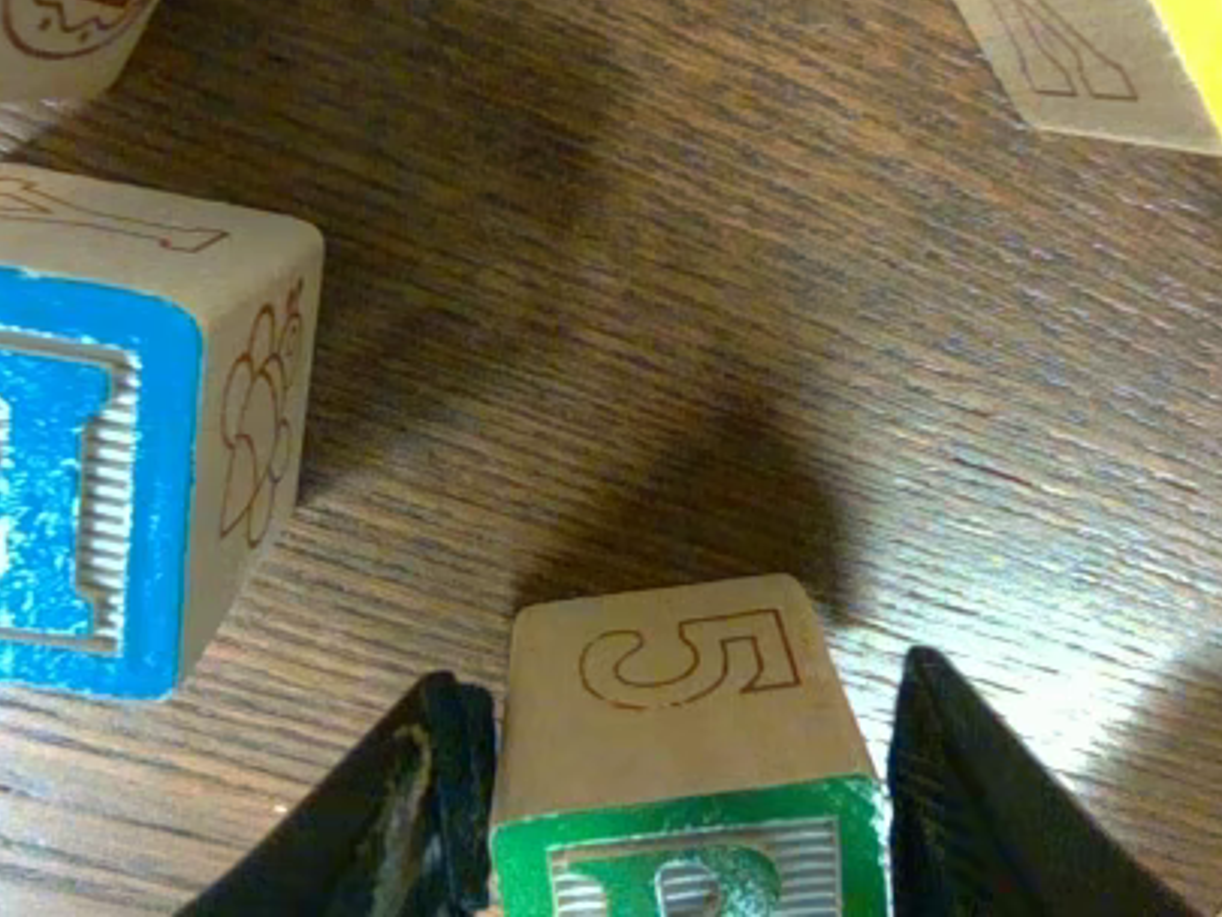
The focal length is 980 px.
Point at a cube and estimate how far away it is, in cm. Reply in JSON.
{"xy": [686, 785], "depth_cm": 7.5}
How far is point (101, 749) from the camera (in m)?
0.105
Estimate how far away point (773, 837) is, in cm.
7.5
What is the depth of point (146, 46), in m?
0.084
